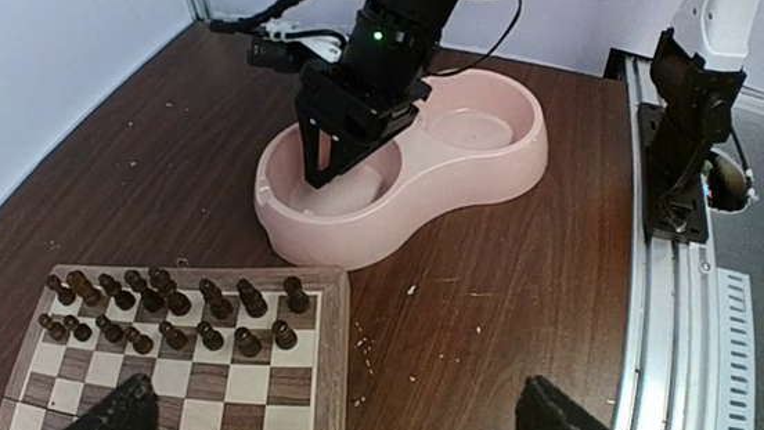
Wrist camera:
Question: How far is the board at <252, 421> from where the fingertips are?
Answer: approximately 23.0 cm

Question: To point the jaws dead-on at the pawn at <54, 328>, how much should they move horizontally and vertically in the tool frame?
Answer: 24.2 cm to the left, 17.8 cm down

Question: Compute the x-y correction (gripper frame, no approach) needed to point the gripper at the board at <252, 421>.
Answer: 5.8 cm to the left, 18.6 cm down

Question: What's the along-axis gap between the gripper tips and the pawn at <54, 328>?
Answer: approximately 18.2 cm

